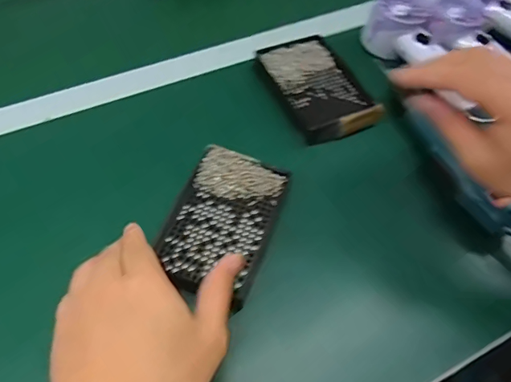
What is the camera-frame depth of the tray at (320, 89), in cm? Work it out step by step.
Opposite edges: (283, 43), (350, 135)
Physical span across the view ≈ 12.7 cm
Span in pixels = sqrt((350 - 283)^2 + (135 - 43)^2) = 114 px
Focal length ≈ 450 px
Depth = focal length * physical span / span in pixels = 450 * 12.7 / 114 = 50.1 cm
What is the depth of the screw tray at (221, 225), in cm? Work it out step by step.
Opposite edges: (246, 154), (189, 293)
Physical span across the view ≈ 13.3 cm
Span in pixels = sqrt((246 - 189)^2 + (293 - 154)^2) = 150 px
Depth = focal length * physical span / span in pixels = 450 * 13.3 / 150 = 39.9 cm
